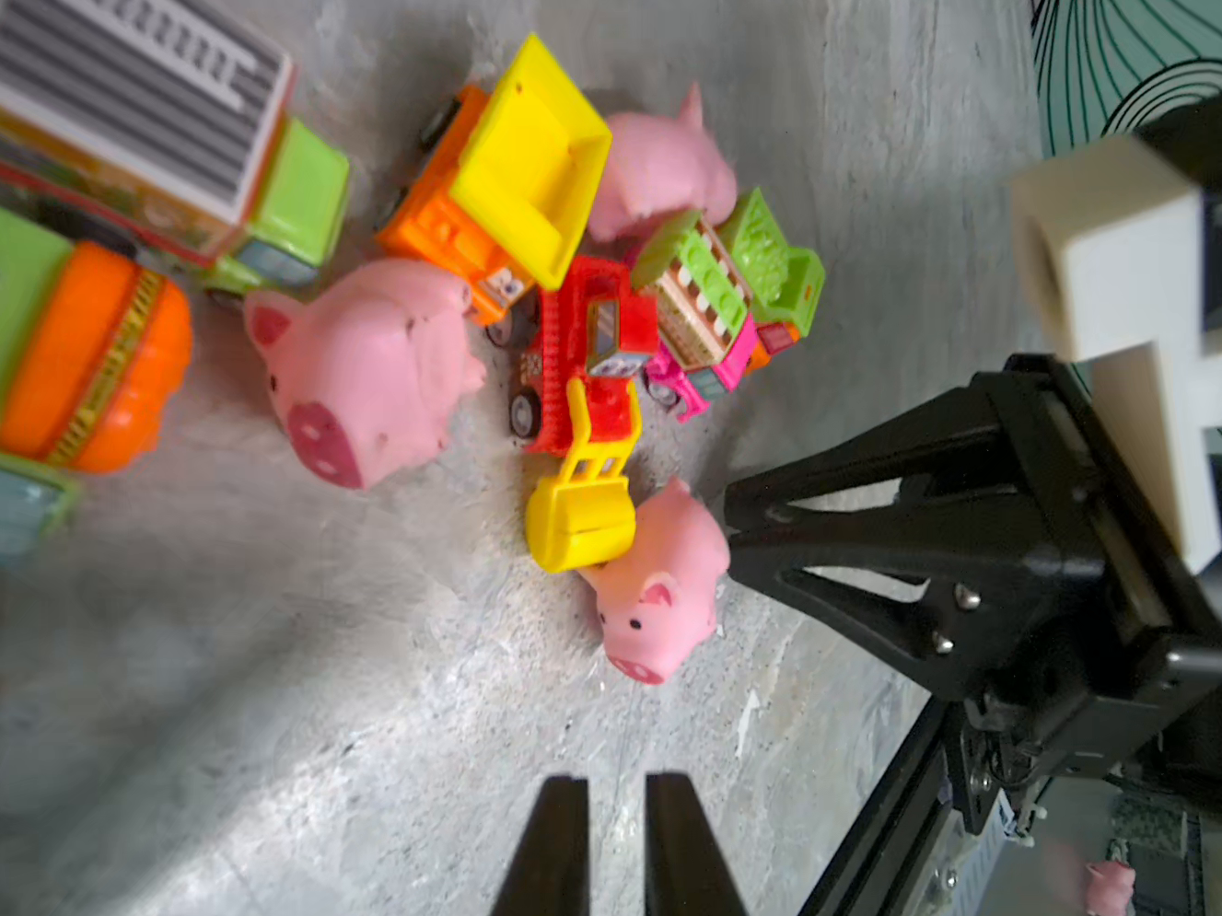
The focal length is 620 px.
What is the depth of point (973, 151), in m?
0.385
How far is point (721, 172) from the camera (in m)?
0.165
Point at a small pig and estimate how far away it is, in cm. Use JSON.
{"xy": [668, 173], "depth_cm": 15.4}
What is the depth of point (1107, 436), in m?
0.170
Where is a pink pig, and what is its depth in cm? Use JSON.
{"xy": [366, 357], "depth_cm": 9.7}
